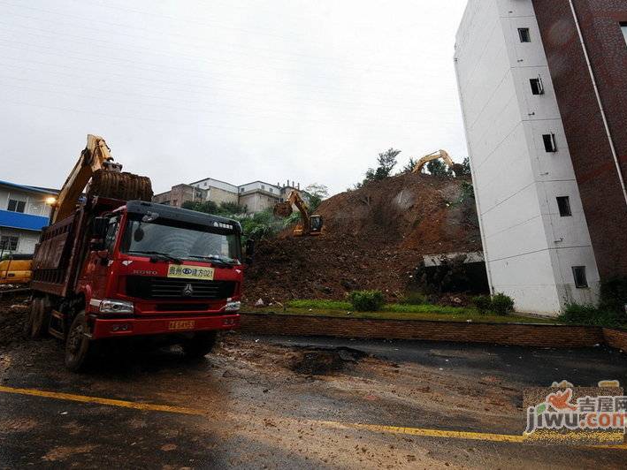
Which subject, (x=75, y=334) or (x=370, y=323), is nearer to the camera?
(x=75, y=334)

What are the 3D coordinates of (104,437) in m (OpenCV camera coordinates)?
(-2.28, 2.23, 3.35)

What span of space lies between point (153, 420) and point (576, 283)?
14.7m

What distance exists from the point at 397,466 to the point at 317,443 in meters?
0.88

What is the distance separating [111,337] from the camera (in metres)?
4.63

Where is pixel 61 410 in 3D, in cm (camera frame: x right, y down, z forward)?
(-328, 229, 401)

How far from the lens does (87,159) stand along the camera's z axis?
798 centimetres

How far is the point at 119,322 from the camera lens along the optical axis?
467 centimetres

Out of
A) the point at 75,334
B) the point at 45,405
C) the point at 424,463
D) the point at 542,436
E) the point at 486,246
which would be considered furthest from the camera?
the point at 486,246

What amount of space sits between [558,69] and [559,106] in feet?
5.59

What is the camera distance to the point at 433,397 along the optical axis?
15.3 feet

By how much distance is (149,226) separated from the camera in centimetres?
533

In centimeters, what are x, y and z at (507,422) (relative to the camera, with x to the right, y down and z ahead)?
(252, 244, 373)

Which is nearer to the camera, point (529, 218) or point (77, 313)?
point (77, 313)

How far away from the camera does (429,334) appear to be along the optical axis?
914 cm

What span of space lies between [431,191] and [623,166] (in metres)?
17.1

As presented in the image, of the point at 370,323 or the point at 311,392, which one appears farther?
the point at 370,323

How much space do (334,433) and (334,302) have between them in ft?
32.2

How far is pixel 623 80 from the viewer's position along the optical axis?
35.7 feet

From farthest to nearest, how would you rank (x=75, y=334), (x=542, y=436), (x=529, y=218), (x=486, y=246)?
1. (x=486, y=246)
2. (x=529, y=218)
3. (x=75, y=334)
4. (x=542, y=436)

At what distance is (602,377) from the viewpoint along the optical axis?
5749 millimetres

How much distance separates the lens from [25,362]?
6124 mm

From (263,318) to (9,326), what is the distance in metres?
7.28
